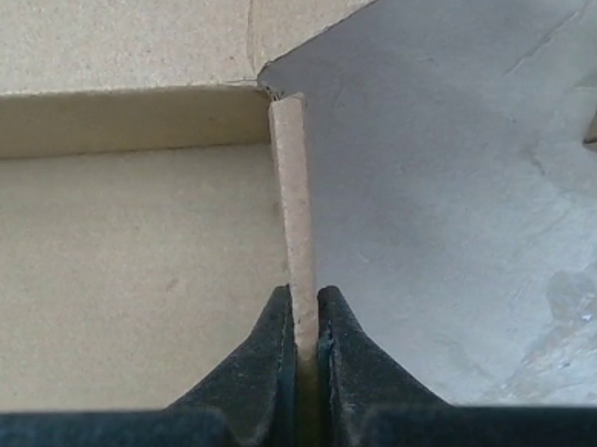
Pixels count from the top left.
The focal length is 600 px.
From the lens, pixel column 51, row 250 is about 15.9 cm away.
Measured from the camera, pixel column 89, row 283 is 15.9 cm away.
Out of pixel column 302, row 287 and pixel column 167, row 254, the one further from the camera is pixel column 167, row 254.
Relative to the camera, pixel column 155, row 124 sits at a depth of 13.7 cm.
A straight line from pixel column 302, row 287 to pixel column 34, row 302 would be 9.2 cm long.
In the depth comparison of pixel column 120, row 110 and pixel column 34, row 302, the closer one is pixel column 120, row 110.
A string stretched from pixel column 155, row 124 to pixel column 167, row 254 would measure 3.8 cm.
